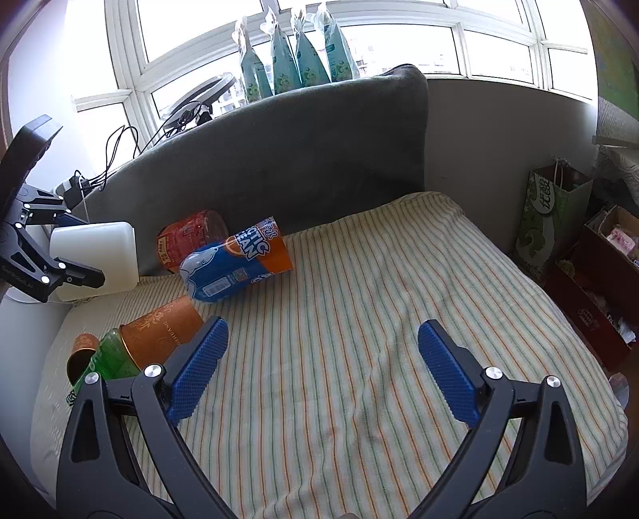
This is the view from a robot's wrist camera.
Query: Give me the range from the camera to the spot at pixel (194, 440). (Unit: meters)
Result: 0.137
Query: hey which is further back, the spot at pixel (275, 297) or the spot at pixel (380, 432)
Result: spot at pixel (275, 297)
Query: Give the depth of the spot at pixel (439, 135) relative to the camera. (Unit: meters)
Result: 0.326
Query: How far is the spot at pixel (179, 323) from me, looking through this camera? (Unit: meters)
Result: 0.192
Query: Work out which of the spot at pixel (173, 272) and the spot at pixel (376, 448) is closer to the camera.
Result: spot at pixel (376, 448)
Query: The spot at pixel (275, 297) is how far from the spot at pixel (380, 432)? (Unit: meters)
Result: 0.171
